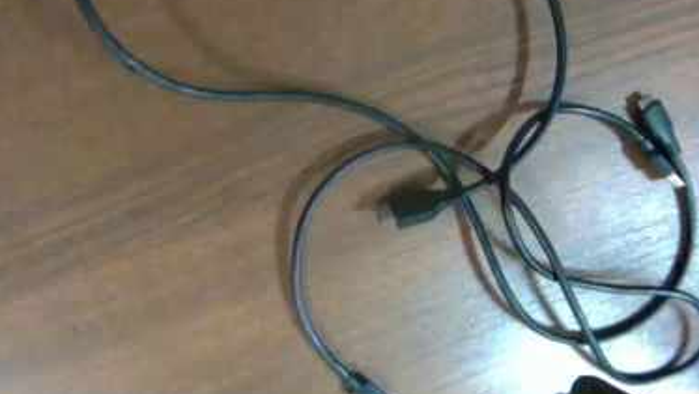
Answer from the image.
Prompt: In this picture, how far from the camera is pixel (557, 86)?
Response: Roughly 37.9 centimetres.

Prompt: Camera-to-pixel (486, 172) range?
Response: Roughly 38.1 centimetres.

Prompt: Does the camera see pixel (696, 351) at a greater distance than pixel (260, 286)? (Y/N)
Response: Y.

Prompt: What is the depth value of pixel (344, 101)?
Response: Roughly 35.3 centimetres.

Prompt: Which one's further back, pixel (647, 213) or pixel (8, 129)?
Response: Pixel (647, 213).

